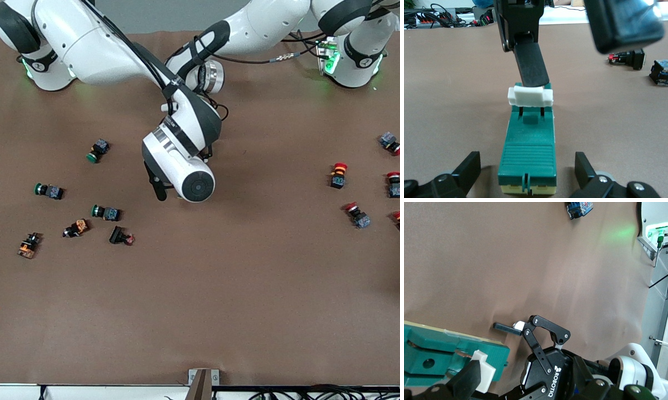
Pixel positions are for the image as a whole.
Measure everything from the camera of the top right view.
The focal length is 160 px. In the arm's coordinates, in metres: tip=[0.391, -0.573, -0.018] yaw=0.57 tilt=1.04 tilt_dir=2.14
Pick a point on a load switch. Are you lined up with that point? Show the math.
Load switch: at (527, 161)
Where the gripper would land, going straight down: (527, 161)
Error right in the picture ≈ 0.004 m
Error up in the picture ≈ -0.025 m
Picture right, in the arm's axes = (cos(yaw), sin(yaw)) = (cos(0.57), sin(0.57)) = (0.842, 0.540)
Picture up, in the arm's axes = (-sin(yaw), cos(yaw)) = (-0.540, 0.842)
Move = error right × picture right + error up × picture up = 0.004 × (0.842, 0.540) + (-0.025) × (-0.540, 0.842) = (0.017, -0.019) m
New position = tip + move = (0.391, -0.573) + (0.017, -0.019) = (0.408, -0.592) m
Distance to move = √(0.017² + (-0.019)²) = 0.025 m
Lined up (within 0.02 m)? 0.025 ≥ 0.02, so no
